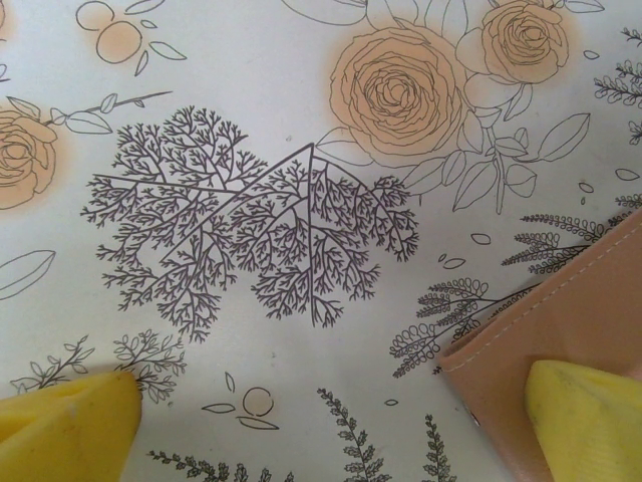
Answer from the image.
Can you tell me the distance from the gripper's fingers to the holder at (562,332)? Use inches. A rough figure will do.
2 inches
